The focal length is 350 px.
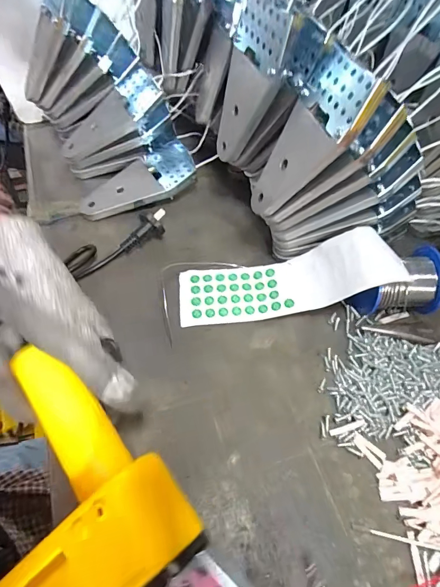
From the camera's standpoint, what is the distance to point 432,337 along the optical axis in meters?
0.33

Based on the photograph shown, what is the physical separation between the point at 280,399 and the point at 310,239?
0.16m

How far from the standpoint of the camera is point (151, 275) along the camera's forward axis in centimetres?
36.8

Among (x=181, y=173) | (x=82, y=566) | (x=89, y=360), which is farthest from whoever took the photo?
(x=181, y=173)

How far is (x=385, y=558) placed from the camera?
25.1 centimetres

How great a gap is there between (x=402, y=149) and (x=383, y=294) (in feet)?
0.40

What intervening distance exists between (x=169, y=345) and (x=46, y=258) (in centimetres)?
14.1

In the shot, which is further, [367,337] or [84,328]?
[367,337]

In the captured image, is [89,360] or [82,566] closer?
[82,566]

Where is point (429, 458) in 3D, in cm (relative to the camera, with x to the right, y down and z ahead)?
(16.4, 12.9, 27.8)

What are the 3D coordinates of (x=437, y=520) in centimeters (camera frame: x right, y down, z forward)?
(15.5, 16.2, 25.4)

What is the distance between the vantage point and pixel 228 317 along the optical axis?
0.35 m

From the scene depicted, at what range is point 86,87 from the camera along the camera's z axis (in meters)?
0.43

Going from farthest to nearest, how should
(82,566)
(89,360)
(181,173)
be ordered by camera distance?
1. (181,173)
2. (89,360)
3. (82,566)

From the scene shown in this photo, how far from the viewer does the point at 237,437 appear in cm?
29.5

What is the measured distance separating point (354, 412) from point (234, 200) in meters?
0.28

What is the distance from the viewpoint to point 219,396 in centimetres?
31.4

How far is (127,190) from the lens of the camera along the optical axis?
414mm

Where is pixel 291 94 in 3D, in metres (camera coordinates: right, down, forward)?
(0.059, -0.165, 0.294)

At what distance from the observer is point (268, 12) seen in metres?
0.27

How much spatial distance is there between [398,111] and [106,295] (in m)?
0.29

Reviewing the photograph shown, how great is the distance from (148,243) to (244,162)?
0.438 feet
